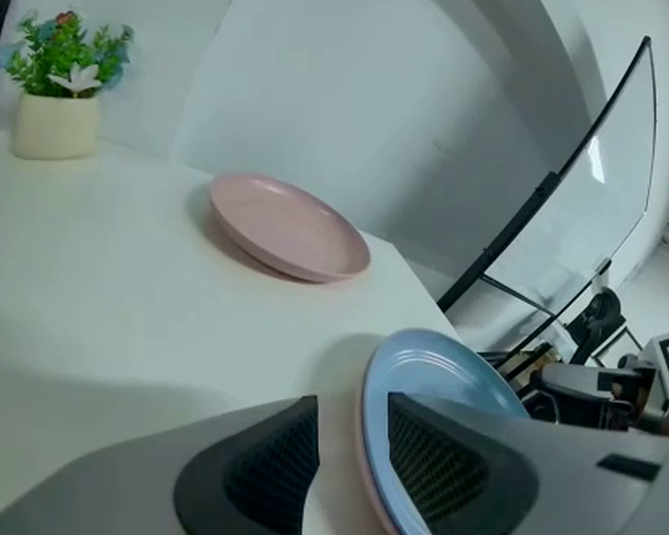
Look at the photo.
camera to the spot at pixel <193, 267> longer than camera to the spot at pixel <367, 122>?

Nope

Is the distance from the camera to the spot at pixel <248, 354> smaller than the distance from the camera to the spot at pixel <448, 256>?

Yep

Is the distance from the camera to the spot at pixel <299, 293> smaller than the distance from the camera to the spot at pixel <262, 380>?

Nope

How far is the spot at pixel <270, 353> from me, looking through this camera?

Approx. 19.8 cm

